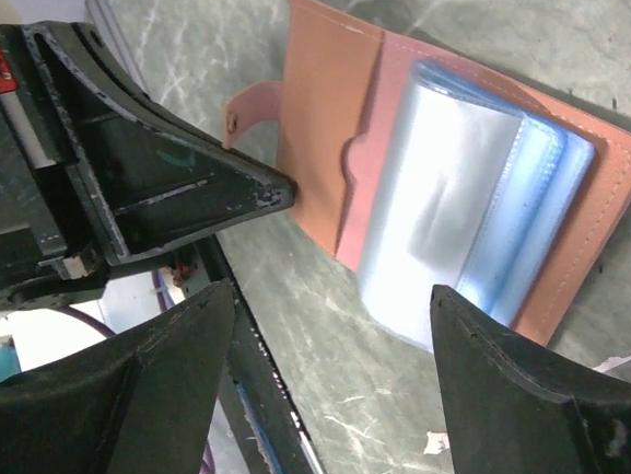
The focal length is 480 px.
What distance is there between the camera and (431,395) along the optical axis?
20.2cm

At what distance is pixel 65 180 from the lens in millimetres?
206

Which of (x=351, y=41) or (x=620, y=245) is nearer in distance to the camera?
(x=620, y=245)

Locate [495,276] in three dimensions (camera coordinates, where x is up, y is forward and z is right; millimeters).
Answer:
(-13, 147, 57)

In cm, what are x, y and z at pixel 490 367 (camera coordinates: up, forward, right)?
(-2.3, 8.3, 3.1)

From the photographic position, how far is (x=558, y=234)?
13.2 centimetres

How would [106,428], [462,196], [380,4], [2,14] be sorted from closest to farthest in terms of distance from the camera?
1. [106,428]
2. [462,196]
3. [380,4]
4. [2,14]

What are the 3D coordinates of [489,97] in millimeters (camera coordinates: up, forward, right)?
(42, 139, 53)

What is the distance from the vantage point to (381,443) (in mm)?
241

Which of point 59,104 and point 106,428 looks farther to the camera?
point 59,104

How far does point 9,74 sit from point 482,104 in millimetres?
165

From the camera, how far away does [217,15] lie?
295 mm

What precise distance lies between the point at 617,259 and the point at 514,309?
1.31 inches

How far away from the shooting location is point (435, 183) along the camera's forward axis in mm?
156

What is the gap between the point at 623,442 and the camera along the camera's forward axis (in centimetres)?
4.6

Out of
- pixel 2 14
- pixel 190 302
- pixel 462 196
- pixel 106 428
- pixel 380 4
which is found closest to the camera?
pixel 106 428

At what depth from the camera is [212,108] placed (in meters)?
0.326

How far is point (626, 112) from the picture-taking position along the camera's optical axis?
11.8cm

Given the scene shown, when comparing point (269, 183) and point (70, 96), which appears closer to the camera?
point (70, 96)

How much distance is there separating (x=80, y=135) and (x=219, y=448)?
1.139 feet

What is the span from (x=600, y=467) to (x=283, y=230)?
0.234m

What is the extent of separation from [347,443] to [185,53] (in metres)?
0.283

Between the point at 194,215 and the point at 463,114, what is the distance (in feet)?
0.441
